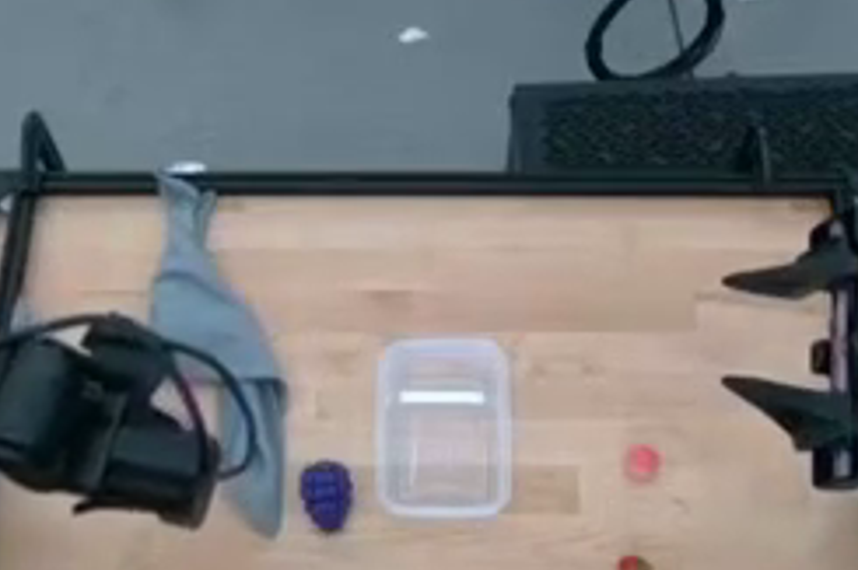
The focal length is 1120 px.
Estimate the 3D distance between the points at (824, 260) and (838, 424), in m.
0.106
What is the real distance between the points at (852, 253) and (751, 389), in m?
0.115
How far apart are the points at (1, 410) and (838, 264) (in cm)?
51.4
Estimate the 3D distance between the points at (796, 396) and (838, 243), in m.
0.104
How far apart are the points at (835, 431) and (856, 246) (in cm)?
12.1
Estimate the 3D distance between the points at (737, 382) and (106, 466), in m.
0.391
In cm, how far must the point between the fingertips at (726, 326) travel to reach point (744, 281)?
3.2
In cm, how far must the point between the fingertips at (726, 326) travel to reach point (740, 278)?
3.3
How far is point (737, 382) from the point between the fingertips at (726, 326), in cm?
3.7
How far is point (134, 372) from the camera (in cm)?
78.6
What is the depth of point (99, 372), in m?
0.687
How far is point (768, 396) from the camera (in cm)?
68.7
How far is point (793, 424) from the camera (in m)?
0.712
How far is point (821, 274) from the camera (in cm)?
70.5
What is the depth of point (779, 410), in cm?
70.6
